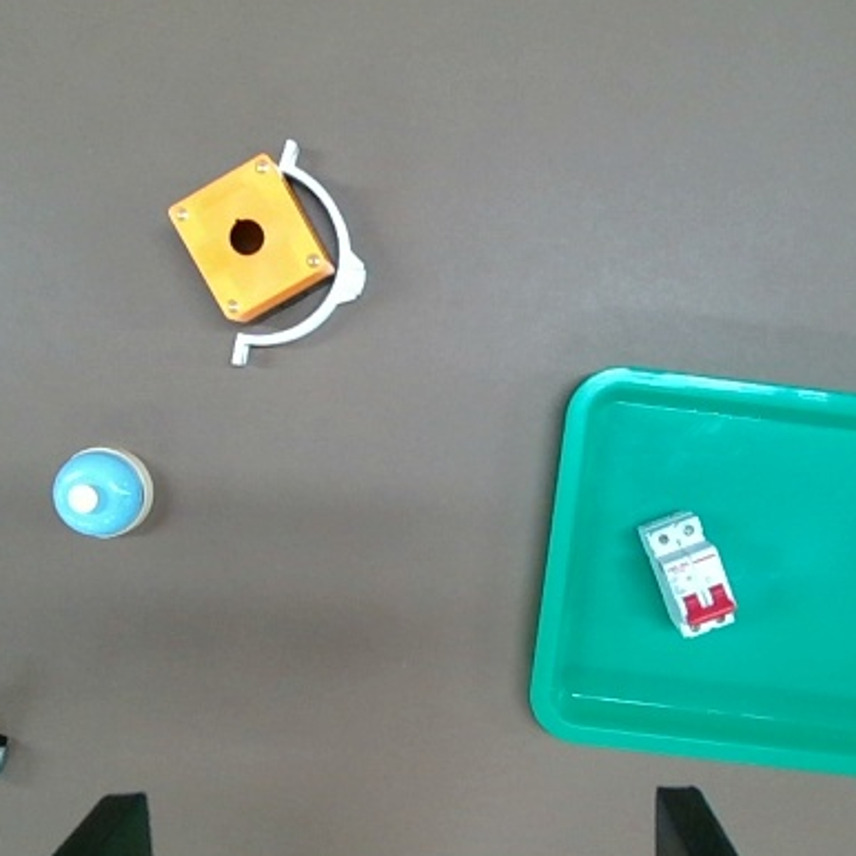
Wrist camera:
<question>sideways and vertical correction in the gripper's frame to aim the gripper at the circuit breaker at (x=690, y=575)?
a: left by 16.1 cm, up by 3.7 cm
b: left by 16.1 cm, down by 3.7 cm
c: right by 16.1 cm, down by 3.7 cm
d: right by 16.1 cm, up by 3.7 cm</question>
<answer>c</answer>
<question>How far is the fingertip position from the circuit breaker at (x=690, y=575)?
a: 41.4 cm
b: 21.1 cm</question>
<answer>a</answer>
